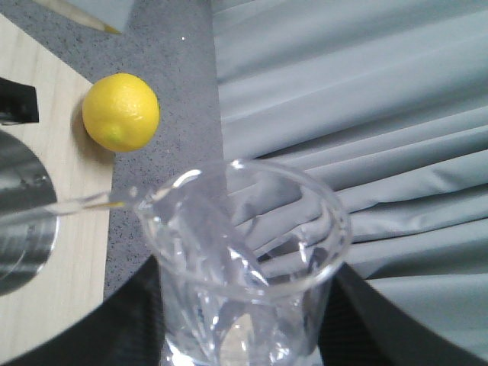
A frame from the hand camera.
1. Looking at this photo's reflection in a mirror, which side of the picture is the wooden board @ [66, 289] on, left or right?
right
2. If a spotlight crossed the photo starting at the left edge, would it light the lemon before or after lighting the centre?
before
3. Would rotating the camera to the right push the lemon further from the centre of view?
yes
